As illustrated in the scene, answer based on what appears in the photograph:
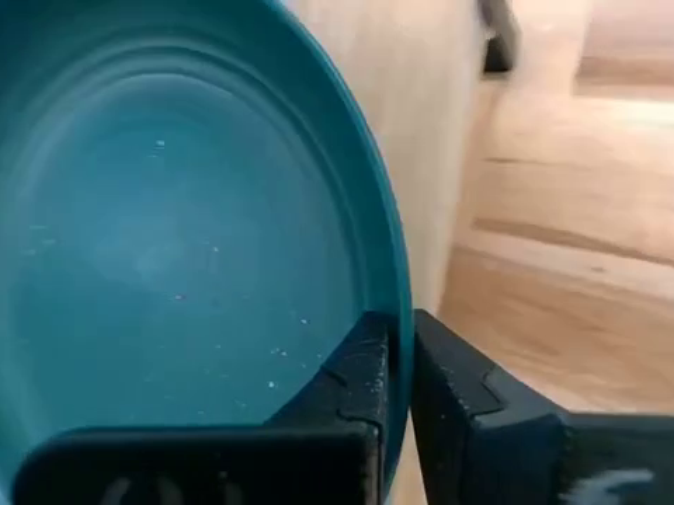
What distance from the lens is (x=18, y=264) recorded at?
15.4 centimetres

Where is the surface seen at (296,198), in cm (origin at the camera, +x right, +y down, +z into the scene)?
(-1.1, -1.5, 12.3)

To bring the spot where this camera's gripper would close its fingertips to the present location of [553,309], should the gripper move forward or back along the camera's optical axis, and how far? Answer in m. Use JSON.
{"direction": "forward", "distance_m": 0.034}

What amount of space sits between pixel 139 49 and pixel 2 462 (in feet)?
0.440

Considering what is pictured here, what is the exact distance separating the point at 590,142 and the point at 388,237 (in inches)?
3.22

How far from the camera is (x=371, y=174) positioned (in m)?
0.104

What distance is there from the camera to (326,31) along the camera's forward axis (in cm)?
12.6

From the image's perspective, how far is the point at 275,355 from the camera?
0.409 ft

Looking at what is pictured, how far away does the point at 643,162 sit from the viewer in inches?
5.15

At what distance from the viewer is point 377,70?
0.391 feet

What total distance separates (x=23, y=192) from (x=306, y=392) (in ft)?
0.450

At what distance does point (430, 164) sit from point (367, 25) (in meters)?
0.042

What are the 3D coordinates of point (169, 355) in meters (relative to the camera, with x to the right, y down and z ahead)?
(-0.050, 0.031, 0.136)

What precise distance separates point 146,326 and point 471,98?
4.44 inches

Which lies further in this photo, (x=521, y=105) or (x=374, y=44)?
(x=521, y=105)

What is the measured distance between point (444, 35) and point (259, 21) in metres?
0.046

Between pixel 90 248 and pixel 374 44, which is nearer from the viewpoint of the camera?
pixel 374 44

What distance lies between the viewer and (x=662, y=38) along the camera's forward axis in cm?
12.8

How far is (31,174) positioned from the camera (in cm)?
15.2

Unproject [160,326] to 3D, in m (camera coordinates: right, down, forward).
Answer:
(-0.053, 0.022, 0.138)

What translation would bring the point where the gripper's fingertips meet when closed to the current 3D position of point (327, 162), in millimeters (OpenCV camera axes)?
(-17, -42, 9)

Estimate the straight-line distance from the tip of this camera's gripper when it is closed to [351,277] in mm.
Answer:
18

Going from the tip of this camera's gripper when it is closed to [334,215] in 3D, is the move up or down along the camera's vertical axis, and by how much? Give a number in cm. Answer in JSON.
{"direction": "up", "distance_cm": 2.8}

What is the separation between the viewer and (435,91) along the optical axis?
0.368 ft
